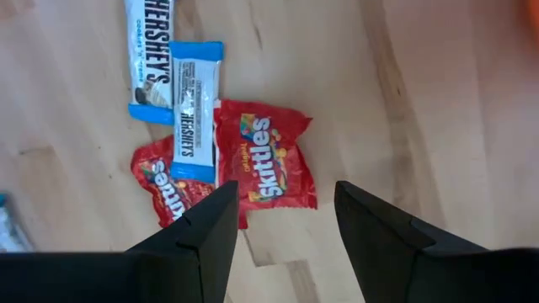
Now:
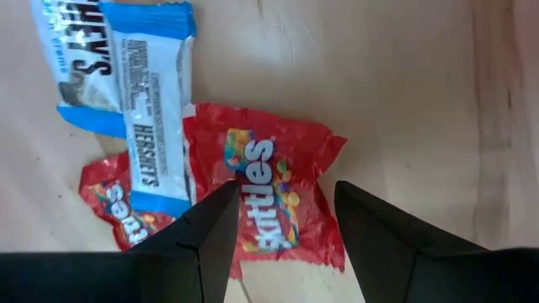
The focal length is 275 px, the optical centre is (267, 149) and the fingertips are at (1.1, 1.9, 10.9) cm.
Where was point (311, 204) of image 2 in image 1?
[293, 157]
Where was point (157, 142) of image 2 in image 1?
[195, 124]
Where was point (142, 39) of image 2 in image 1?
[192, 61]
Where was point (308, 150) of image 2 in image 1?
[290, 123]
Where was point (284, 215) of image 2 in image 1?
[277, 165]
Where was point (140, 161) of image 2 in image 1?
[182, 138]
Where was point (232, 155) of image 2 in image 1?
[245, 128]
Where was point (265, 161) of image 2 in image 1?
[265, 130]
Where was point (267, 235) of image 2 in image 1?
[266, 182]
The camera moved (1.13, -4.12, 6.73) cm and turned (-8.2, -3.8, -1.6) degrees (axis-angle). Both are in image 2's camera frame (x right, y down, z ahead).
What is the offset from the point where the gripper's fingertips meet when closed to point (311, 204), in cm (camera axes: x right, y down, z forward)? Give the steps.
Match in image 1: (293, 157)
Lens distortion: small
Corrected for the turn = (293, 157) rotated by (8.2, 3.8, 1.6) degrees = (312, 118)
Shift in y = 118 - 204 = -86 px
Pixels from centre = 118 - 149 = -31 px
Depth = (focal length * move down - pixels from centre * move ahead) / shift = (275 * (-4.12) - (-31) * 6.73) / (-86) = (-1133 - (-208.63)) / (-86) = -924.37 / (-86) = 10.7 cm
Right of the camera = (x - centre x) * depth / focal length = (311 - 267) * 10.7 / 275 = 1.7 cm
Down from the camera = (y - centre y) * depth / focal length = (204 - 149) * 10.7 / 275 = 2.1 cm
From the fingertips = (right, down, depth) - fingertips = (1.7, 2.1, 10.7) - (1.1, 1.9, 10.9) = (0.6, 0.2, -0.2) cm
Between the fingers? yes
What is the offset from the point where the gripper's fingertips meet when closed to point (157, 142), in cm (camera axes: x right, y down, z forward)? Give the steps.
Match in image 1: (195, 124)
Lens distortion: small
Corrected for the turn = (195, 124) rotated by (8.2, 3.8, 1.6) degrees = (214, 82)
Shift in y = 82 - 142 = -60 px
Pixels from centre = 82 - 149 = -67 px
Depth = (focal length * move down - pixels from centre * move ahead) / shift = (275 * (-4.12) - (-67) * 6.73) / (-60) = (-1133 - (-450.91)) / (-60) = -682.09 / (-60) = 11.4 cm
Right of the camera = (x - centre x) * depth / focal length = (157 - 267) * 11.4 / 275 = -4.6 cm
Down from the camera = (y - centre y) * depth / focal length = (142 - 149) * 11.4 / 275 = -0.3 cm
From the fingertips = (right, down, depth) - fingertips = (-4.6, -0.3, 11.4) - (1.1, 1.9, 10.9) = (-5.7, -2.2, 0.5) cm
Between the fingers? no
